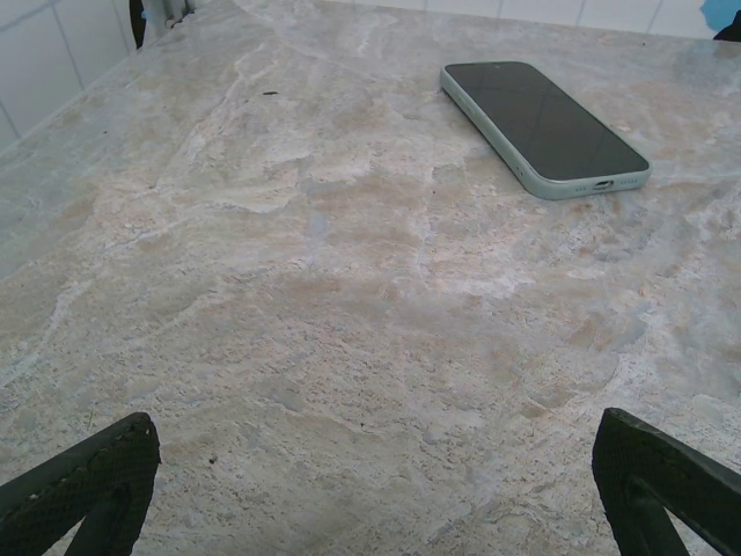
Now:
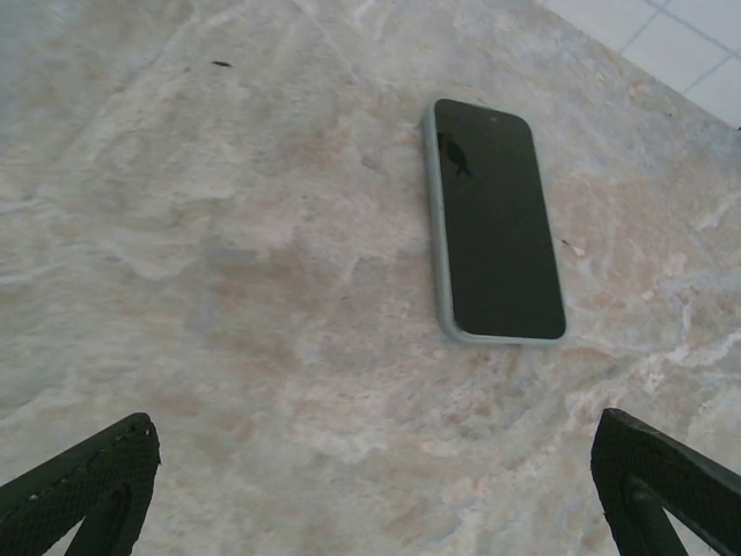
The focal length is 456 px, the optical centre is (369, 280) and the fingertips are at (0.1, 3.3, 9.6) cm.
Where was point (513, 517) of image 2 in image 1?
[699, 312]
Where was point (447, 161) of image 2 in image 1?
[474, 93]
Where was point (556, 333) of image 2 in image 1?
[642, 167]
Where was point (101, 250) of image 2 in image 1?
[217, 204]
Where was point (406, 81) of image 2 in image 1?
[415, 72]
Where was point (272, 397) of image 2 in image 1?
[405, 265]
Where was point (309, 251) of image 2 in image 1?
[389, 172]
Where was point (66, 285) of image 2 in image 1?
[196, 229]
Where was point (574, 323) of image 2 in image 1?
[655, 169]
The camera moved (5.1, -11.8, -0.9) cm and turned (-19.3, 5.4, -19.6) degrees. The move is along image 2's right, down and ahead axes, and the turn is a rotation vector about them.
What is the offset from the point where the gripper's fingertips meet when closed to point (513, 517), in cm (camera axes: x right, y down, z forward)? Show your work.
Match in image 1: (699, 312)
Lens distortion: small
With the camera's turn undone = (699, 312) rotated by (19.3, -5.4, 19.6) degrees = (634, 258)
Parallax in y = 258 - 517 = -259 px
Pixels from centre = 258 - 280 = -22 px
Depth = (focal length · move down - pixels from centre · move ahead) / parallax = (456 · (-11.8) - (-22) · (-0.9)) / (-259) = (-5380.8 - 19.8) / (-259) = -5400.6 / (-259) = 20.9 cm
Right of the camera ≈ 6.7 cm
Down from the camera ≈ 11.0 cm
From the fingertips = (right, down, depth) - fingertips = (6.7, 11.0, 20.9) - (0.1, 3.3, 9.6) = (6.6, 7.7, 11.3) cm
Would closing now pinch that exact spot? no
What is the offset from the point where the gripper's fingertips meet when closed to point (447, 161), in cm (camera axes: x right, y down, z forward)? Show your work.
Match in image 1: (474, 93)
Lens distortion: small
With the camera's turn undone = (474, 93) rotated by (19.3, -5.4, 19.6) degrees = (543, -59)
Parallax in y = -59 - 161 = -220 px
Pixels from centre = -59 - 280 = -339 px
Depth = (focal length · move down - pixels from centre · move ahead) / parallax = (456 · (-11.8) - (-339) · (-0.9)) / (-220) = (-5380.8 - 305.1) / (-220) = -5685.9 / (-220) = 25.8 cm
Right of the camera = (x - centre x) · depth / focal length = (447 - 369) · 25.8 / 456 = 4.4 cm
Down from the camera = (y - centre y) · depth / focal length = (161 - 280) · 25.8 / 456 = -6.7 cm
From the fingertips = (right, down, depth) - fingertips = (4.4, -6.7, 25.8) - (0.1, 3.3, 9.6) = (4.3, -10.0, 16.2) cm
Would closing now pinch that exact spot? no
